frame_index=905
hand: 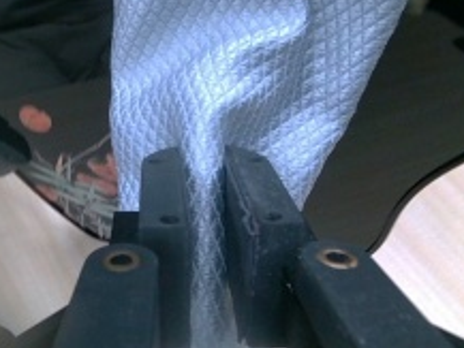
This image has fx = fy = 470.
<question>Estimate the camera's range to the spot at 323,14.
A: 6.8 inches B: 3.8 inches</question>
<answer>B</answer>
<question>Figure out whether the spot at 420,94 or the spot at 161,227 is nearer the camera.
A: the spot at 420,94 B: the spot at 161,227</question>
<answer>B</answer>
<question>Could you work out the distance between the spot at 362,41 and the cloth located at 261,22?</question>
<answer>0.8 inches</answer>
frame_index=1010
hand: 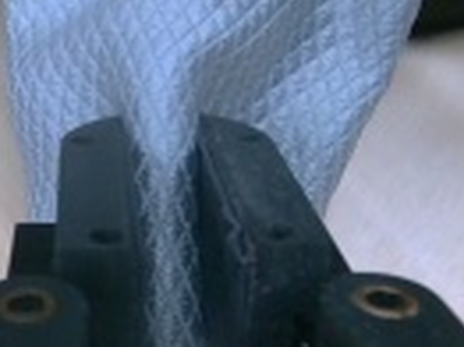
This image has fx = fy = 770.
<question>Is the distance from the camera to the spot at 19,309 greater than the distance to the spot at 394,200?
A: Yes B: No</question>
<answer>B</answer>
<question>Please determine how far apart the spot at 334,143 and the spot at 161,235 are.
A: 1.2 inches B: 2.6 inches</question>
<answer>A</answer>
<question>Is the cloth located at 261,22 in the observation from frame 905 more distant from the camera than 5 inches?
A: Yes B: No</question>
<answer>B</answer>
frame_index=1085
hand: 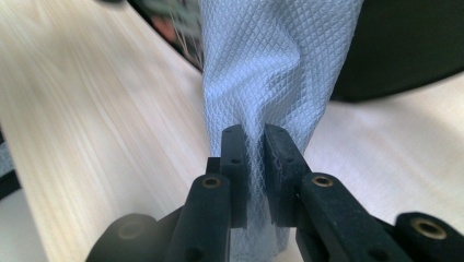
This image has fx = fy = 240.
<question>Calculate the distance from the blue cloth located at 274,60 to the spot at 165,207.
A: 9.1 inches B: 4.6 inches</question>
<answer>B</answer>
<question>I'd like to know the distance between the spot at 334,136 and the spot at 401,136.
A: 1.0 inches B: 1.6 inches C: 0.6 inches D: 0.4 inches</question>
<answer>B</answer>
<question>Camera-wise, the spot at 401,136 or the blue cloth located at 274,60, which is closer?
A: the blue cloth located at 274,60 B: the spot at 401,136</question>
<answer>A</answer>
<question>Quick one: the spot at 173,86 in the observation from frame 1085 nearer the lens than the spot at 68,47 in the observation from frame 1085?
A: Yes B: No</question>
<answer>A</answer>
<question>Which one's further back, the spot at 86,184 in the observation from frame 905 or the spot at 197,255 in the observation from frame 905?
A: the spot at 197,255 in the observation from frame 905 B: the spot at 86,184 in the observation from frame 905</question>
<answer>B</answer>
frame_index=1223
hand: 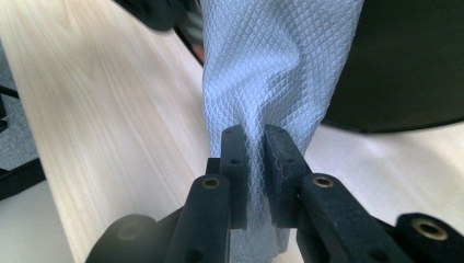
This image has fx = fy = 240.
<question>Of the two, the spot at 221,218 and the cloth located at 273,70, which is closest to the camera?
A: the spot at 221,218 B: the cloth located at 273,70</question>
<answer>A</answer>
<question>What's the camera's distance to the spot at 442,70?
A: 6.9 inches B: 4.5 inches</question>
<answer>A</answer>
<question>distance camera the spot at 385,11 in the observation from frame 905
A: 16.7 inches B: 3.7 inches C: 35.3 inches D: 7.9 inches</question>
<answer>B</answer>
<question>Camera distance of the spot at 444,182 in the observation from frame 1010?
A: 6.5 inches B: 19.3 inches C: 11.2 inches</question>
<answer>A</answer>
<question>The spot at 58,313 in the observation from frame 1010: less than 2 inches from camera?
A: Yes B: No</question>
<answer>B</answer>
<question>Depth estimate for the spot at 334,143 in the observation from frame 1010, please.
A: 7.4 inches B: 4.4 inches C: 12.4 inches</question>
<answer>B</answer>
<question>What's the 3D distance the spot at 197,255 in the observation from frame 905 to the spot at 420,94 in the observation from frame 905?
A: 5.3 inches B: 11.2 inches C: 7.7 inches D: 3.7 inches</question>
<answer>D</answer>
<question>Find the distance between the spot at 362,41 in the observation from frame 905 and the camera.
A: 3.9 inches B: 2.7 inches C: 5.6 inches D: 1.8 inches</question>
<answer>A</answer>
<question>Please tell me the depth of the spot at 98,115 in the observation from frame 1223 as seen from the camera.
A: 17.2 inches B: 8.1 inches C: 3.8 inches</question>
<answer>B</answer>
